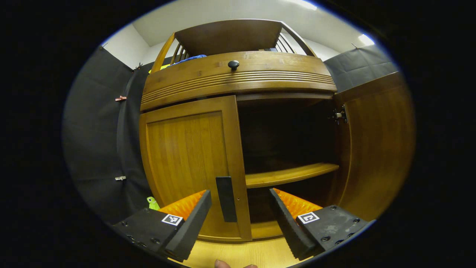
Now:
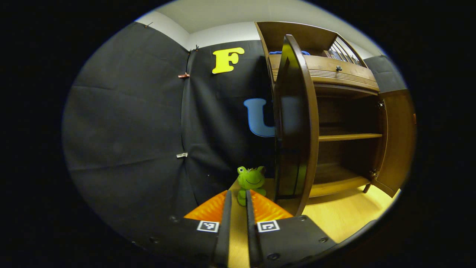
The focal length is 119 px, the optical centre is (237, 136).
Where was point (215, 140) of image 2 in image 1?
hidden
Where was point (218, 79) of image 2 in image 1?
hidden
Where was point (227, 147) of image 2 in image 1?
hidden
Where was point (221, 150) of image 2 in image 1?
hidden
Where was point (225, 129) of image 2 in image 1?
hidden
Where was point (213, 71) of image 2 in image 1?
hidden
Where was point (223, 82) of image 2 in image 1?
hidden
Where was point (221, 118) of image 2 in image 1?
hidden
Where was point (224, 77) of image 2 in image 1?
hidden
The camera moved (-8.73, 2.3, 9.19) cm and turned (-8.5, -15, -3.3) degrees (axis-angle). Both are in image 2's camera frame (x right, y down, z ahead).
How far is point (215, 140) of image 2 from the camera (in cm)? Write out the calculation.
Same point in image 1: hidden, so can't triangulate
Depth: about 68.3 cm
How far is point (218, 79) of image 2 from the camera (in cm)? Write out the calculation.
Same point in image 1: hidden, so can't triangulate
Depth: about 63.5 cm
